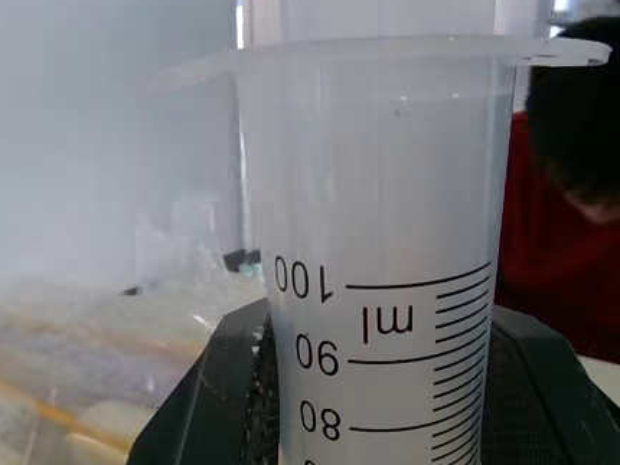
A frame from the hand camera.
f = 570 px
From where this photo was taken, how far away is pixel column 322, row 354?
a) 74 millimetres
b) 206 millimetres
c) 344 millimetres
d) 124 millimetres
a) 74 millimetres
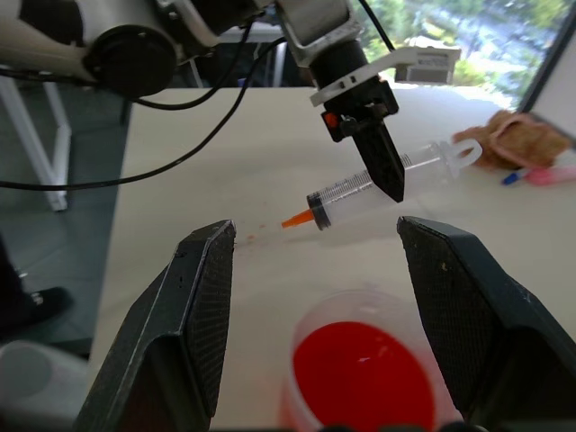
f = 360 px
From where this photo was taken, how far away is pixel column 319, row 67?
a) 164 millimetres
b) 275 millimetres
b) 275 millimetres
